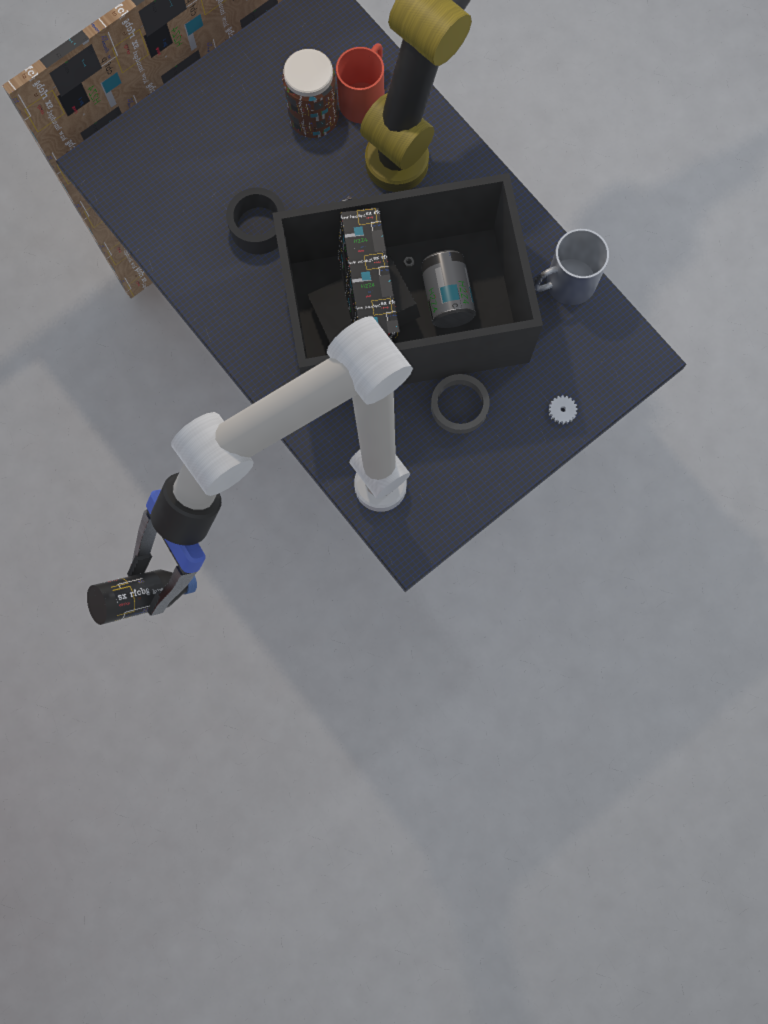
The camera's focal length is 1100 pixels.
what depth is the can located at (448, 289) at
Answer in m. About 1.80 m from the camera.
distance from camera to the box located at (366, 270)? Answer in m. Somewhere near 1.68 m.
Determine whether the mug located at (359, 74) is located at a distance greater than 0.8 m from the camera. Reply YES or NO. YES
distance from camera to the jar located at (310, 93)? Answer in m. Around 1.80 m.
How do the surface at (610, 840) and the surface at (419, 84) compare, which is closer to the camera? It looks like the surface at (419, 84) is nearer.
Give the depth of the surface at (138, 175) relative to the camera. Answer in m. Close to 1.92 m.
